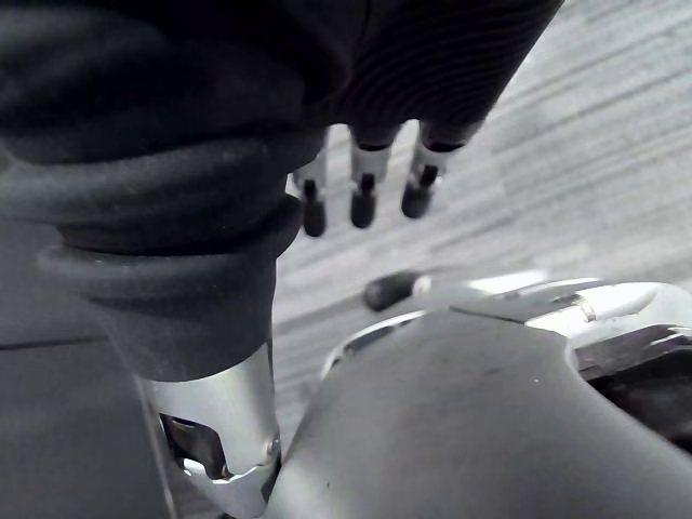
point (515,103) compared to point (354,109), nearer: Point (354,109)
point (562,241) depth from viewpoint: 0.514 m
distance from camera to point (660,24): 0.495 m
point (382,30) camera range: 0.061 m
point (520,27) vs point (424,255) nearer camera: Point (520,27)
